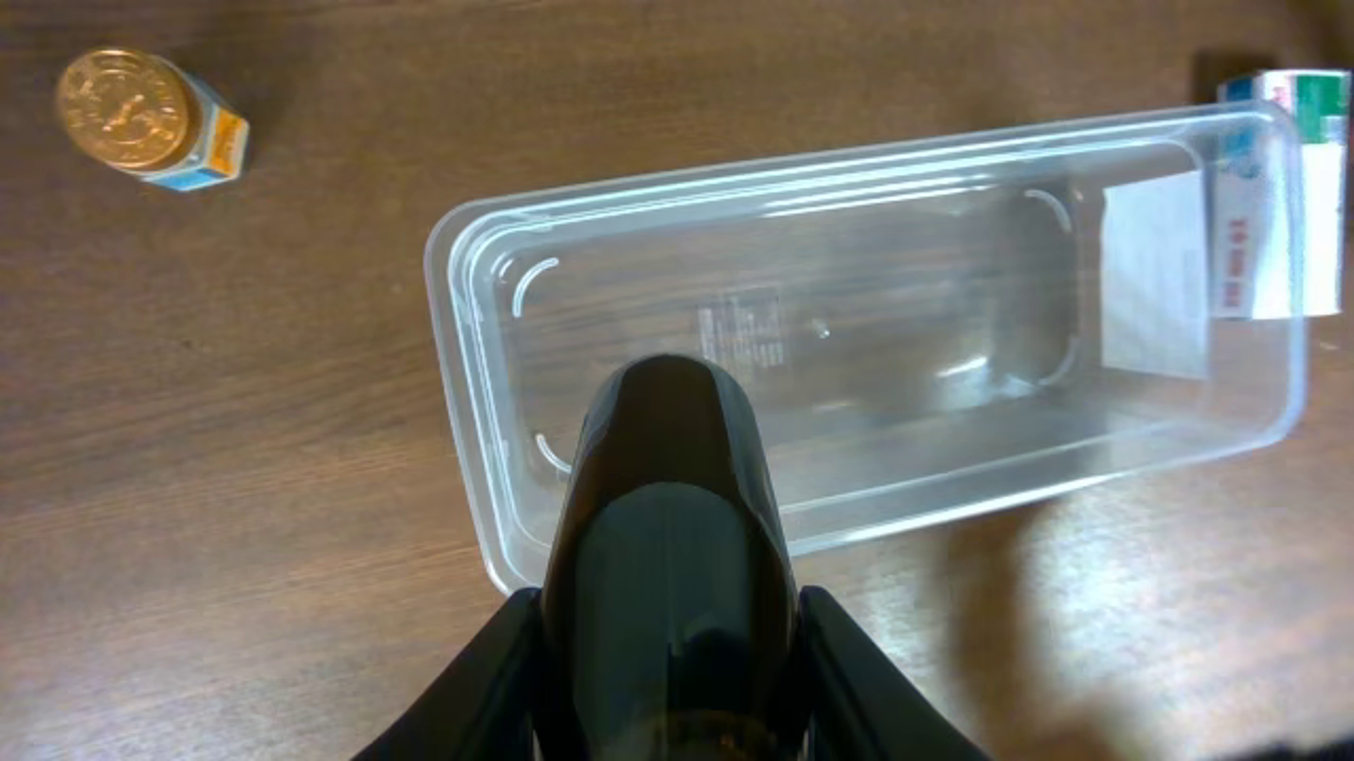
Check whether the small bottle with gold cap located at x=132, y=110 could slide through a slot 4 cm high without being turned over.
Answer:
nope
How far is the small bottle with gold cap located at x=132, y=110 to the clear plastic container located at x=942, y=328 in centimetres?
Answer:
~34.4 cm
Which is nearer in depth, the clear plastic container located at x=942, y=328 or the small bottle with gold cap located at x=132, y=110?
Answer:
Should be the small bottle with gold cap.
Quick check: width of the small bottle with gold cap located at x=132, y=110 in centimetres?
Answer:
That'd be about 3.8 cm.
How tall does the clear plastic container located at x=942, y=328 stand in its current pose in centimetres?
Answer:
It's 10.1 cm tall.
